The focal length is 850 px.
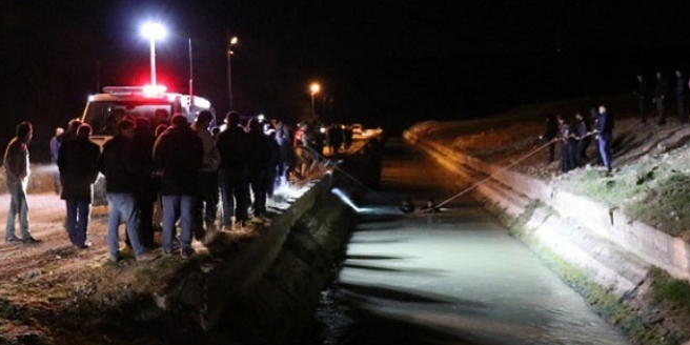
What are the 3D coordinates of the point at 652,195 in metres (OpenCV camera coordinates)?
(5.77, 0.42, 15.96)

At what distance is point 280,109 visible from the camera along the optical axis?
79.1 meters

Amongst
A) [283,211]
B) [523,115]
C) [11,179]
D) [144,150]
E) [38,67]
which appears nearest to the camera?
[144,150]

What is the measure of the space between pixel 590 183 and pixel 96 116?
1160cm

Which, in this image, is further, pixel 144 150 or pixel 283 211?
pixel 283 211

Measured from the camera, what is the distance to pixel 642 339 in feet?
39.4

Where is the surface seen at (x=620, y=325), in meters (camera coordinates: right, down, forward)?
(4.23, 2.35, 13.07)

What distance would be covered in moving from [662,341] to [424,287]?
19.1 ft

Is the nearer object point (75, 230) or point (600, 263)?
point (75, 230)

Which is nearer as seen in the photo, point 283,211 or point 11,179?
point 11,179

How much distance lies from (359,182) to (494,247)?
664 inches

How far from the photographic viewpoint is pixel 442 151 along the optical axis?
5597 cm

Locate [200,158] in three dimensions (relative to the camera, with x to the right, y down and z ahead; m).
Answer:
(-1.96, -0.19, 11.54)

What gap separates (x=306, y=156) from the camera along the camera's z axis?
2895cm

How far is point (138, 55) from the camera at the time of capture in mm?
55969

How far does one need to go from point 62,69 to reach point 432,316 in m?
37.0

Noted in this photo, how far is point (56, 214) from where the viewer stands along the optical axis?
18781 mm

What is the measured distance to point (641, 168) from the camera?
20078mm

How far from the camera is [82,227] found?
511 inches

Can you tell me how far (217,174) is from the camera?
13.4 meters

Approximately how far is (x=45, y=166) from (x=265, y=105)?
46575 millimetres

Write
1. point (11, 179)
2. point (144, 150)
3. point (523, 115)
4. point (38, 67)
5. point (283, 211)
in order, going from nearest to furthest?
point (144, 150) < point (11, 179) < point (283, 211) < point (38, 67) < point (523, 115)

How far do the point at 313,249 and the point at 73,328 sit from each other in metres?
11.3
